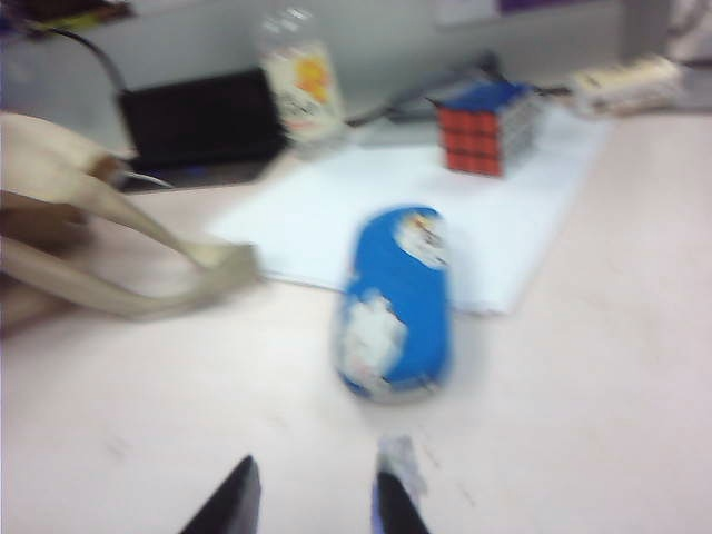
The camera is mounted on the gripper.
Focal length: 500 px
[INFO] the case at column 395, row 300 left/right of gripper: Right.
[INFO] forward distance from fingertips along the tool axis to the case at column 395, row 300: 16.0 cm.
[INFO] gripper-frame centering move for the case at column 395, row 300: Right by 2.3 cm / down by 7.7 cm.
